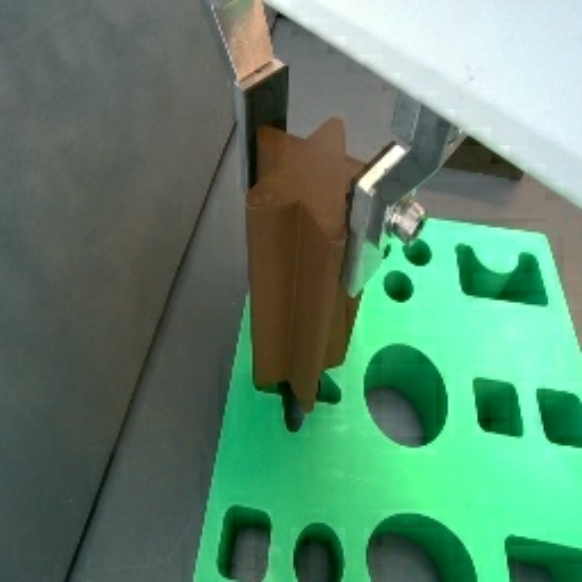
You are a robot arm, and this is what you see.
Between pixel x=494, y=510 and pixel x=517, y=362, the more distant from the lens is pixel x=517, y=362.
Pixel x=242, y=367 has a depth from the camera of 24 centimeters.
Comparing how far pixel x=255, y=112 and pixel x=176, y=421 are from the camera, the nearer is pixel x=255, y=112.
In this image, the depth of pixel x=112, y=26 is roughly 32 centimeters.
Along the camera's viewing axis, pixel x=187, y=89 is 38 centimeters out.
